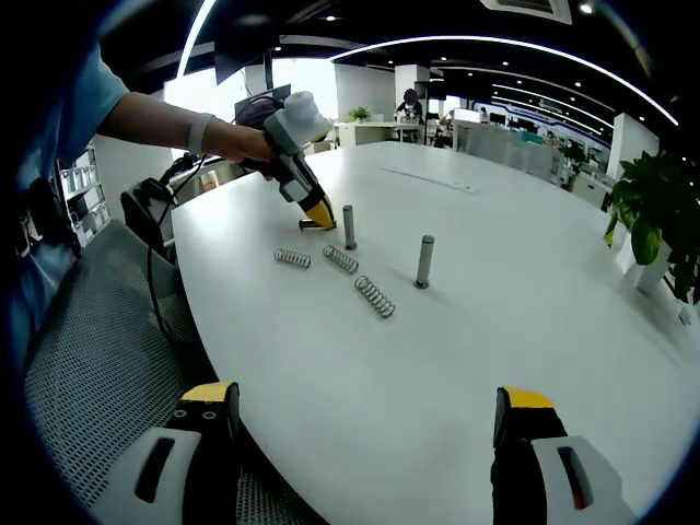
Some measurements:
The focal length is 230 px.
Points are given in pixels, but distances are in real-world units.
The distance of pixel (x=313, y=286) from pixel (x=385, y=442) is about 6.9 in.
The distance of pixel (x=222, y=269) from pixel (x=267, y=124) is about 8.1 in.
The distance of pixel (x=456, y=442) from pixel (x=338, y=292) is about 7.2 in.
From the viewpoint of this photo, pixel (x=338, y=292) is 9.6 in away.
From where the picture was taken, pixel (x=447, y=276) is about 10.2 in away.
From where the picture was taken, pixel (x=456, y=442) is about 4.8 in away.
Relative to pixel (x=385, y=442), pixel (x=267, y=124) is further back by 3.9 in.
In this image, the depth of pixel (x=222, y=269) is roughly 11.3 in.
